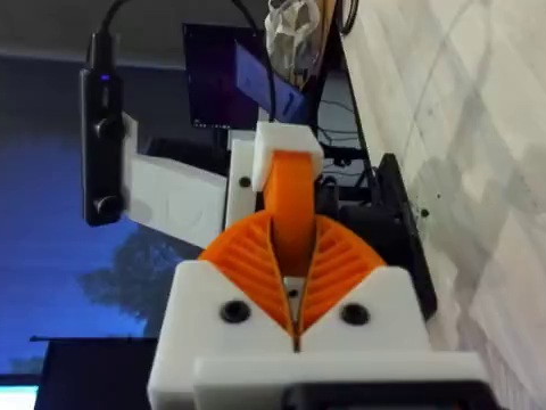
- Give the depth of the spot at <444, 203> relative to the camera.
- 0.37 m
- Please compare the spot at <44, 270> and the spot at <515, 386> and say which is nearer to the camera.
- The spot at <515, 386>
- closest to cam between the spot at <165, 103> and the spot at <394, 196>?
- The spot at <394, 196>
- I want to know how far the spot at <59, 64> is from the camera.
- 3.15 m
